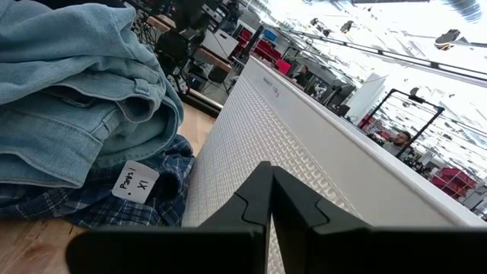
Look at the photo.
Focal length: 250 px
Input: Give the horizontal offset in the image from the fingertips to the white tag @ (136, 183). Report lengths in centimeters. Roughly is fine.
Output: It's 13 cm left.
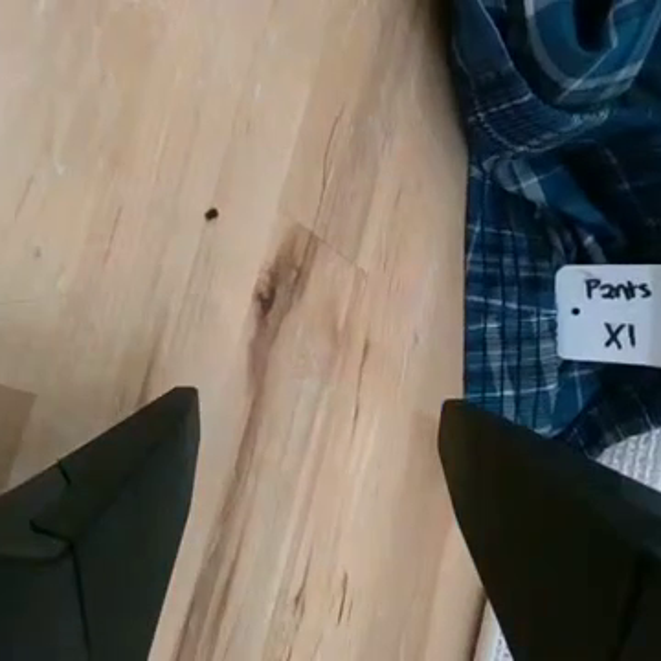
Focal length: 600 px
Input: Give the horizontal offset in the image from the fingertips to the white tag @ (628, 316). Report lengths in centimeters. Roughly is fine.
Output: It's 11 cm right.
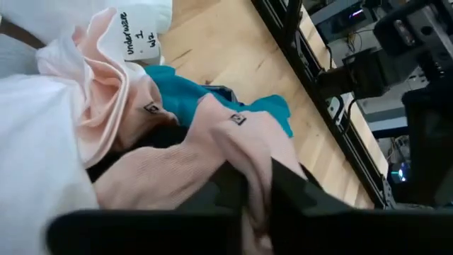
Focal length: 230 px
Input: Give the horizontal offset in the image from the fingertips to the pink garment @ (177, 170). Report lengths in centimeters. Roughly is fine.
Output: It's 3 cm left.
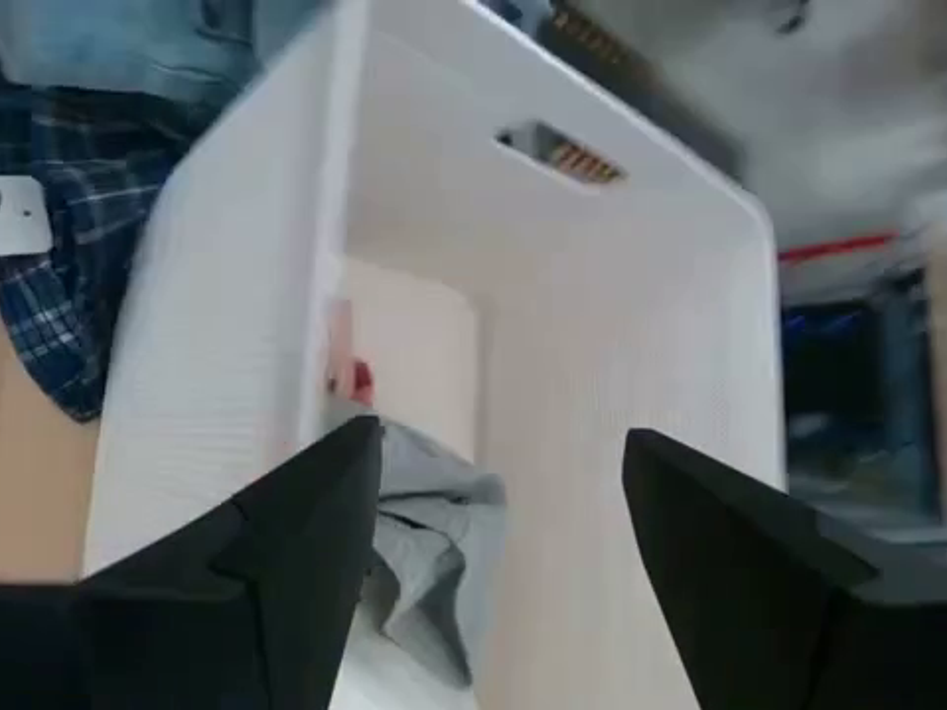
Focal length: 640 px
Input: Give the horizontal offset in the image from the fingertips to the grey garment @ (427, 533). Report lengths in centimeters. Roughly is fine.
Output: It's 2 cm left.
